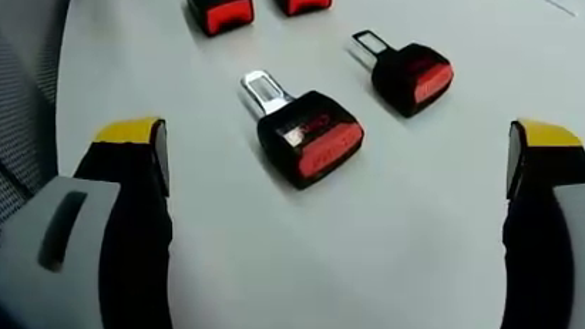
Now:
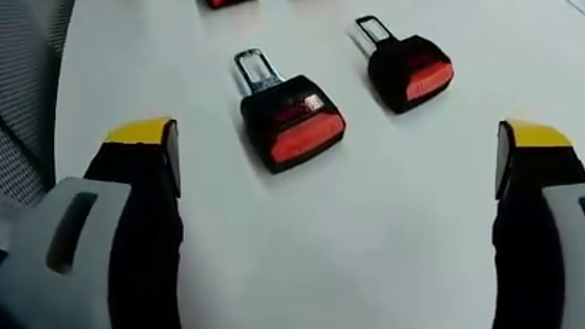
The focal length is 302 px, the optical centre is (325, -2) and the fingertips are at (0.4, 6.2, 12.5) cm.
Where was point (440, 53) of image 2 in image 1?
[439, 56]
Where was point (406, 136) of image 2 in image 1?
[417, 137]
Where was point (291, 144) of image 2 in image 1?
[316, 157]
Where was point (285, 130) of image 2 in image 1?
[307, 144]
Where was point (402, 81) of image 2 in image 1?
[407, 87]
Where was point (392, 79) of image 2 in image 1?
[395, 86]
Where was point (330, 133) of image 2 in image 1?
[351, 142]
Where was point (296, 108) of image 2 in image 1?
[315, 123]
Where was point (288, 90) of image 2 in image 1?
[302, 106]
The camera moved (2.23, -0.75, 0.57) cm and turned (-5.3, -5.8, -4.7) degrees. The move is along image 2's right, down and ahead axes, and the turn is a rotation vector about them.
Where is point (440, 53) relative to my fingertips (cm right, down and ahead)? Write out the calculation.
Match in image 1: (439, 56)
Lens distortion: small
Without the rotation = (439, 56) rotated by (5.3, 5.8, 4.7) degrees = (469, 40)
Disparity in x = 469 - 440 = 29 px
Pixels from centre = 469 - 325 = 144 px
Depth = (focal length * move right - pixels from centre * move ahead) / disparity = (302 * 2.23 - 144 * 0.57) / 29 = (673.46 - 82.08) / 29 = 591.38 / 29 = 20.4 cm
Right of the camera ~ 8.3 cm
Down from the camera ~ 4.0 cm
From the fingertips = (right, down, depth) - fingertips = (8.3, 4.0, 20.4) - (0.4, 6.2, 12.5) = (7.9, -2.2, 7.9) cm
Would closing now pinch that exact spot? no
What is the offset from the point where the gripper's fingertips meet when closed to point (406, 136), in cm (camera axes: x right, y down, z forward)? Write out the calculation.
Match in image 1: (417, 137)
Lens distortion: large, but it has little effect on this depth
Without the rotation = (417, 137) rotated by (5.3, 5.8, 4.7) degrees = (437, 117)
Disparity in x = 437 - 406 = 31 px
Pixels from centre = 437 - 325 = 112 px
Depth = (focal length * move right - pixels from centre * move ahead) / disparity = (302 * 2.23 - 112 * 0.57) / 31 = (673.46 - 63.84) / 31 = 609.62 / 31 = 19.7 cm
Right of the camera ~ 5.9 cm
Down from the camera ~ 10.0 cm
From the fingertips = (right, down, depth) - fingertips = (5.9, 10.0, 19.7) - (0.4, 6.2, 12.5) = (5.5, 3.8, 7.2) cm
Would closing now pinch that exact spot? no
